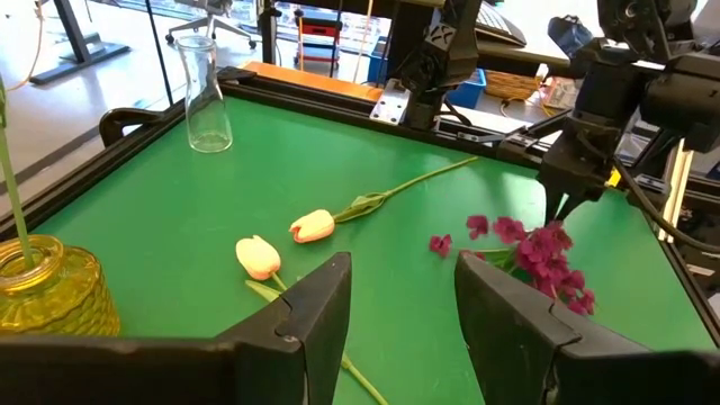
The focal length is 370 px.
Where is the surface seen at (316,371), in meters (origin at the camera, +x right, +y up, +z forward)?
(-0.009, -0.032, 0.070)

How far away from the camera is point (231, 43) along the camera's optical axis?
10.149 ft

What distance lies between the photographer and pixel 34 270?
23.1 cm

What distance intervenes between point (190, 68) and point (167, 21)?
11.240 feet

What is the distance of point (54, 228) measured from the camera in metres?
0.377

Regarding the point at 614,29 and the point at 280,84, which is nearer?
the point at 614,29

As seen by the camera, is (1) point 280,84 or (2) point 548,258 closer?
(2) point 548,258

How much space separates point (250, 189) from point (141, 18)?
12.478 feet

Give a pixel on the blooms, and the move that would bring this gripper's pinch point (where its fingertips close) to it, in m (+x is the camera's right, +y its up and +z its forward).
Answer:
[548, 253], offset (0.175, -0.028, 0.254)

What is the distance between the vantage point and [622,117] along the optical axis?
345mm

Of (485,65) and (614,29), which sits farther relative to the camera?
(485,65)

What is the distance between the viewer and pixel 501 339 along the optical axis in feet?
0.230

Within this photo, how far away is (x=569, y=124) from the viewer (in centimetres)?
36.9

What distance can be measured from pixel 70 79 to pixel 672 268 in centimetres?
311.9

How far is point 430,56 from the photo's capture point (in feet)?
1.726

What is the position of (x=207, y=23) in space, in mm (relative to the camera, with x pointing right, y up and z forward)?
(-1327, 1560, 3076)

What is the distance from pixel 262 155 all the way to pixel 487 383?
49.2 cm

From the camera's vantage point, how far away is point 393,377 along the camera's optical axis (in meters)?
0.311
